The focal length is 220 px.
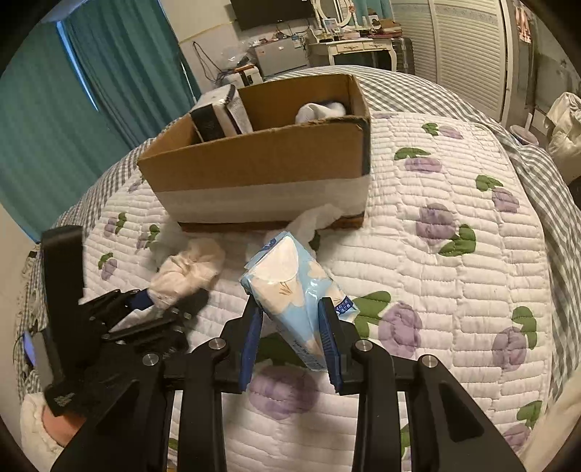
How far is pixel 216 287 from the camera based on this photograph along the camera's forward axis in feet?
0.67

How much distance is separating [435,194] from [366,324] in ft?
0.51

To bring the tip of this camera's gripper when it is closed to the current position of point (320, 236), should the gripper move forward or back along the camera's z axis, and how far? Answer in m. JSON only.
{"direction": "forward", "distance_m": 0.076}

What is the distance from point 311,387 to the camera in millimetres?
128

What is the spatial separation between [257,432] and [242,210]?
0.18 m

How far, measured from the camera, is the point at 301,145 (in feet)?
0.46

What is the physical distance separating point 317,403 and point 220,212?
0.18m

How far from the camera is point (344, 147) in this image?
0.14 metres

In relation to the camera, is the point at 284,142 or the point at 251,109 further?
the point at 251,109

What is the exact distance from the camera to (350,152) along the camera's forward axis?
142 millimetres

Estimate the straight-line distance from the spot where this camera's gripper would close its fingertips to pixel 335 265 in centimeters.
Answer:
6.7

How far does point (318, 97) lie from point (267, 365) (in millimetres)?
316

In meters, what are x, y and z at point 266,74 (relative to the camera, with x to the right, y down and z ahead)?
(-0.186, -1.343, 1.401)

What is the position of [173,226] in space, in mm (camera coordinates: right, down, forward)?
(-157, -23, 273)

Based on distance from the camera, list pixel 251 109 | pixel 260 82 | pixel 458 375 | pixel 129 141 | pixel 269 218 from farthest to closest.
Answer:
pixel 129 141, pixel 260 82, pixel 251 109, pixel 269 218, pixel 458 375

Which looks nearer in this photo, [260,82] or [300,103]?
[300,103]

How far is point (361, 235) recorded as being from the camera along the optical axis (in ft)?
0.64

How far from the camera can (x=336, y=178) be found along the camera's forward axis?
161mm

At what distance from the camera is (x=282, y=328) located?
0.11 metres

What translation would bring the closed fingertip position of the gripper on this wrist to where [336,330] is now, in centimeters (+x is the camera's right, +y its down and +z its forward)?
(1.9, 0.0, -4.1)

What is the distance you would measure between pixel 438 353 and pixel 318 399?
9.8 centimetres

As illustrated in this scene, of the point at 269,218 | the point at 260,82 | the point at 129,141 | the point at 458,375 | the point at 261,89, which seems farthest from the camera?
the point at 129,141

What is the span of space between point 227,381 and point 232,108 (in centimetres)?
25.1

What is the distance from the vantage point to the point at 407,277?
16.5cm

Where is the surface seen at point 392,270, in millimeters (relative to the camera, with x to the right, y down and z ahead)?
(85, 22, 171)

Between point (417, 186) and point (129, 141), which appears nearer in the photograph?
point (417, 186)

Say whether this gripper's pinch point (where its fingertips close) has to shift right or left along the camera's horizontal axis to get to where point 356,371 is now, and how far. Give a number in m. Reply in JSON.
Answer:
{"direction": "right", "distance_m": 0.022}
